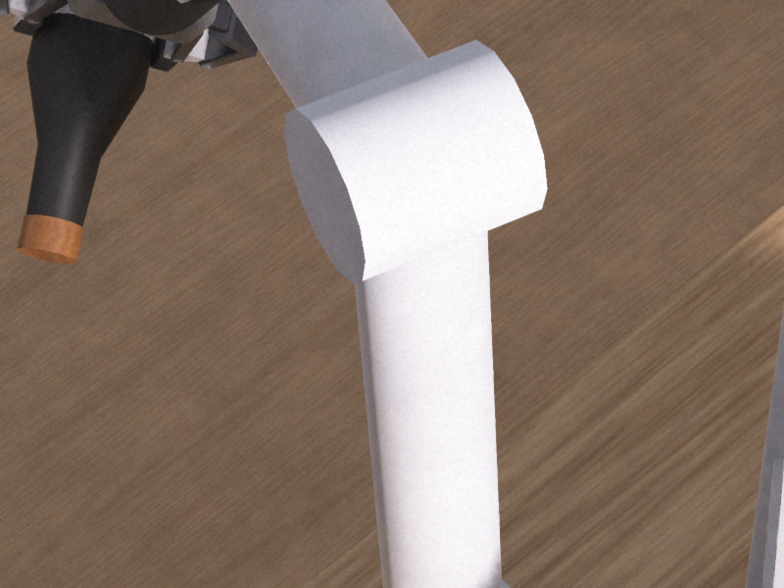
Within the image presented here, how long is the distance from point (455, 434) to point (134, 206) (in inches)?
56.40

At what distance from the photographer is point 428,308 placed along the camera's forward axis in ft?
3.262

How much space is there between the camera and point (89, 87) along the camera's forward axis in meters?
1.356

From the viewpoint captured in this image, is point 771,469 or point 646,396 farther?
point 646,396

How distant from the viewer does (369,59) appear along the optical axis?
0.983 m

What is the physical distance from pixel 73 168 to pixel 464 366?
0.393 metres

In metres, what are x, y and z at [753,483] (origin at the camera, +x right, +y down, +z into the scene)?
(0.180, 0.095, 1.379)

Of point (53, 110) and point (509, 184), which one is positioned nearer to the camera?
point (509, 184)

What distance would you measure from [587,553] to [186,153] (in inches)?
47.15

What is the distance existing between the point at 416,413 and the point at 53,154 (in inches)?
15.13

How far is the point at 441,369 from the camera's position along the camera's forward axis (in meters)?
1.020

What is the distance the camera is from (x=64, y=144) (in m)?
1.361

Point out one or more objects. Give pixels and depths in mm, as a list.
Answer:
- bottle [75, 122]: 1359 mm

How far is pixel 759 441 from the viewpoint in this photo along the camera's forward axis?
54.94 inches

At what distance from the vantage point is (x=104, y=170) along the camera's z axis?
248.1 centimetres

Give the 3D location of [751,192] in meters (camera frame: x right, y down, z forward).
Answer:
(0.318, -0.090, 2.446)

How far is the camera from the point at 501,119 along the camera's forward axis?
950 mm

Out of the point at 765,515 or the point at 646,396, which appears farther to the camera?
the point at 646,396
